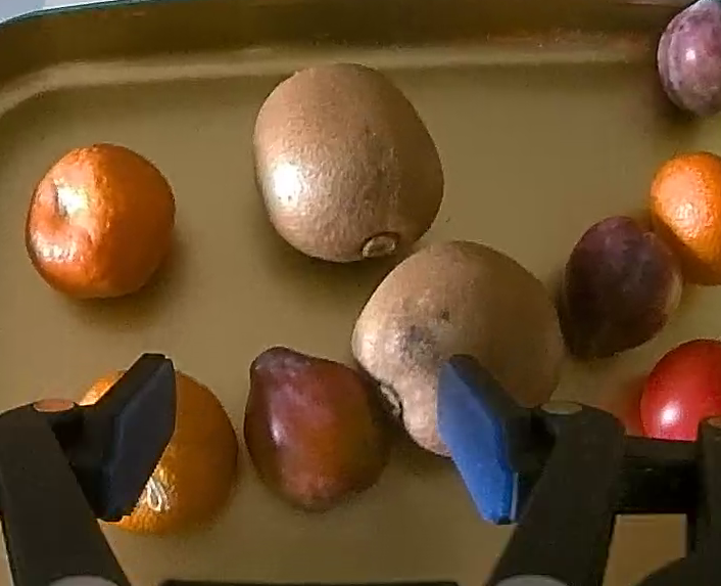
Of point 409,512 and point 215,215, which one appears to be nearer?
point 409,512

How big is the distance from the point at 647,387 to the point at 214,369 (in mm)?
126

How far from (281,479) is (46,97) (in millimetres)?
149

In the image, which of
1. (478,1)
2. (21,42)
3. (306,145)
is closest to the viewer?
(306,145)

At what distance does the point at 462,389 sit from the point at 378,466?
0.071 m

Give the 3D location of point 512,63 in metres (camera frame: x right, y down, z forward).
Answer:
(0.056, -0.081, 0.263)

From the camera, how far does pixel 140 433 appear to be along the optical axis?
11.8 centimetres

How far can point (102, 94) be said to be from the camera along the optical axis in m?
0.240

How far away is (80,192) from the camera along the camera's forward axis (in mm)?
194

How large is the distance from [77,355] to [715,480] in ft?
0.589

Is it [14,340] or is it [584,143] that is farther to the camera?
[584,143]

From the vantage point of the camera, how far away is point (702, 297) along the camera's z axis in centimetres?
24.1

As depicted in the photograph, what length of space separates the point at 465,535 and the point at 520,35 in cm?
17.0

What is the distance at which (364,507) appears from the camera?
209 mm

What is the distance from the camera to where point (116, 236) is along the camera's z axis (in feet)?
0.642

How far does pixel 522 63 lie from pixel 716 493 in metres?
0.213

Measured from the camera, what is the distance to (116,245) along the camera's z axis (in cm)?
19.6

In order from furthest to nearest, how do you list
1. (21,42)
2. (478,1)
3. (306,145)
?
(478,1)
(21,42)
(306,145)

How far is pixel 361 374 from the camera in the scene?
0.650 feet

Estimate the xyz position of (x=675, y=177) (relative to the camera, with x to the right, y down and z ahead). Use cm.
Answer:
(9.7, -3.3, 21.9)

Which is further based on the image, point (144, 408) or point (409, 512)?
point (409, 512)

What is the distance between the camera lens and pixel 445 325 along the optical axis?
18.1 cm

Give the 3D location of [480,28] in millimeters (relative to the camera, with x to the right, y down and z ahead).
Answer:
(43, -91, 253)
